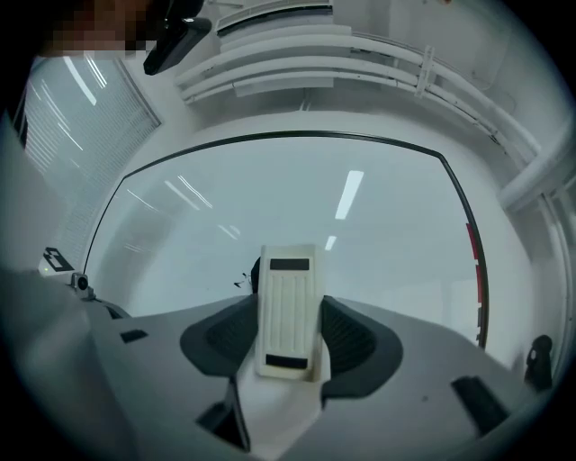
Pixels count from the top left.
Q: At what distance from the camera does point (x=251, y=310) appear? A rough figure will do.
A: About 9 cm.
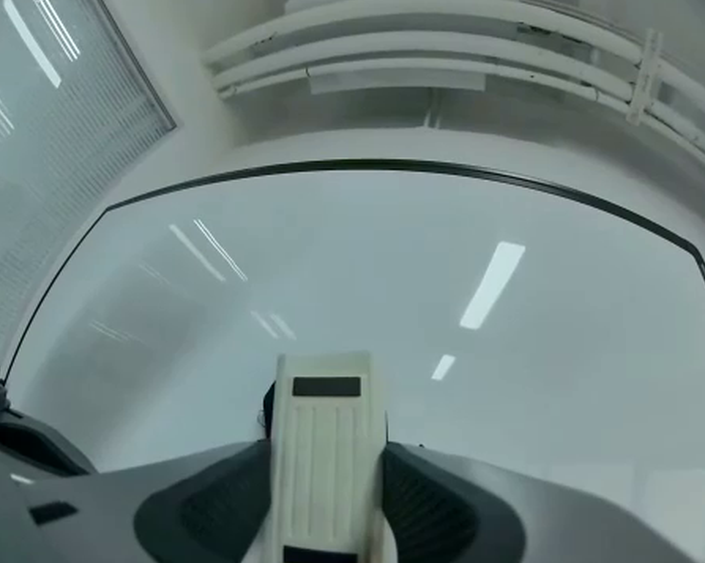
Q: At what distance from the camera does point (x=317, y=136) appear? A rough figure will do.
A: About 114 cm.
